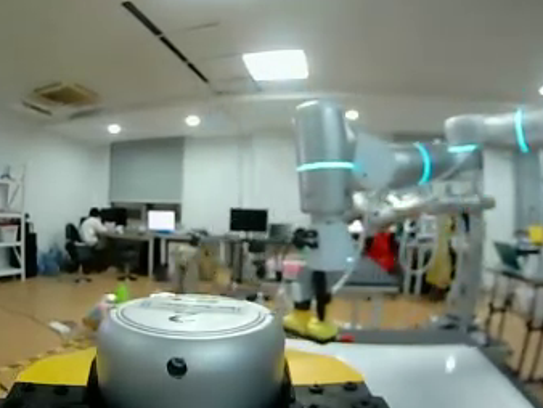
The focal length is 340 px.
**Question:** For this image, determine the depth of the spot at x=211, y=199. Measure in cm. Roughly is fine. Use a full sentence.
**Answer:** The estimated depth of the spot at x=211, y=199 from the camera is 547 cm.

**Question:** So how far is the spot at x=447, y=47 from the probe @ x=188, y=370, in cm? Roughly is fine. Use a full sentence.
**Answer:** The estimated distance from the probe @ x=188, y=370 to the spot at x=447, y=47 is 349 cm.

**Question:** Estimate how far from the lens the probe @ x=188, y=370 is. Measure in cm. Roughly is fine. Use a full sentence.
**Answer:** The probe @ x=188, y=370 sits 7 cm from the camera.

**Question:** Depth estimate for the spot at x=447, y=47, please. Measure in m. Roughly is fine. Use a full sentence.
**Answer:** The spot at x=447, y=47 appears at a camera distance of 2.69 m.

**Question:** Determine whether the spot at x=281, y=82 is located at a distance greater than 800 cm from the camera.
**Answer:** No

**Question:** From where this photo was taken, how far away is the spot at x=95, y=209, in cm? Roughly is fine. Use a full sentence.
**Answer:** From where the picture was taken, the spot at x=95, y=209 is about 535 cm away.

